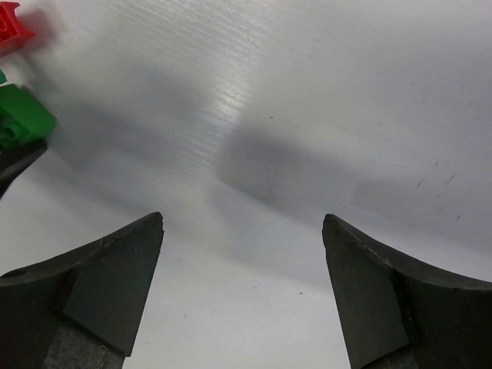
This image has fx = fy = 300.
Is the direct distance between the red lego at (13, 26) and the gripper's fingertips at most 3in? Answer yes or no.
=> no
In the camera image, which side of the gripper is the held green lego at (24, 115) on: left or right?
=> left
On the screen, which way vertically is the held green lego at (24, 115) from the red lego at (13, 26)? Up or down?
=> down
